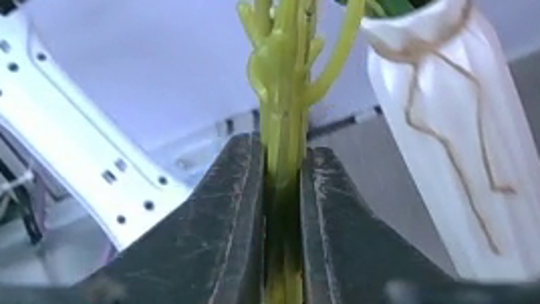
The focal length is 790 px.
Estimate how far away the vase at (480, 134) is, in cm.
47.3
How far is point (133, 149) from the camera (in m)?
0.498
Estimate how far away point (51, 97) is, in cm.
49.1
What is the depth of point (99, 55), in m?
0.786
